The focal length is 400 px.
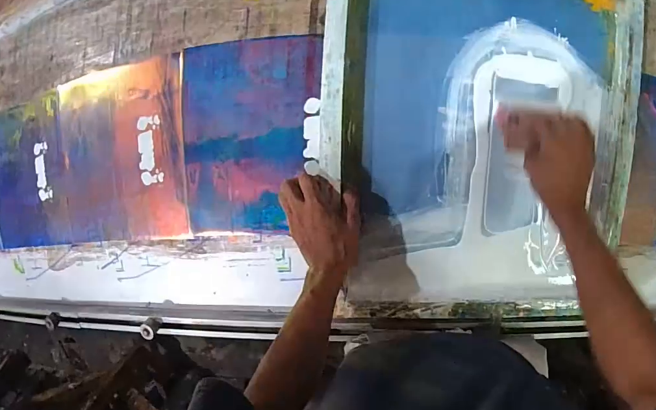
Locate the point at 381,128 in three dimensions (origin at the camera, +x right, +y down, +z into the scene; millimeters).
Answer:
(73, -109, 560)

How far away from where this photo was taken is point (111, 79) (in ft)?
1.96

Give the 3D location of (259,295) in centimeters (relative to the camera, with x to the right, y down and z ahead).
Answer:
(-11.7, 14.5, 65.0)

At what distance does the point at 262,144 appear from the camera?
599 millimetres

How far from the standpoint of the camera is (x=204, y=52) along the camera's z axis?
57.4 centimetres

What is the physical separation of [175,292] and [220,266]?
0.11 metres

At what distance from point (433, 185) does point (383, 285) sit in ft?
0.56

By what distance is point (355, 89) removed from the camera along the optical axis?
1.780 feet

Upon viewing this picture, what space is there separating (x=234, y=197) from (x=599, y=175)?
0.57 metres

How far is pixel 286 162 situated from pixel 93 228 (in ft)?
1.31

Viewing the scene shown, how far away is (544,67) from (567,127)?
0.435 feet

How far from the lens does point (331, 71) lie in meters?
0.51

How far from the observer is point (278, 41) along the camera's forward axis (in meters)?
0.56

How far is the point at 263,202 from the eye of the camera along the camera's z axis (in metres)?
0.62

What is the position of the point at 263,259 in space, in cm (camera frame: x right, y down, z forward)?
(-10.4, 8.4, 63.5)

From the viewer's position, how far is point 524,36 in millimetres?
493

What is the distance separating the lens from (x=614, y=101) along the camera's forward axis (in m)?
0.48
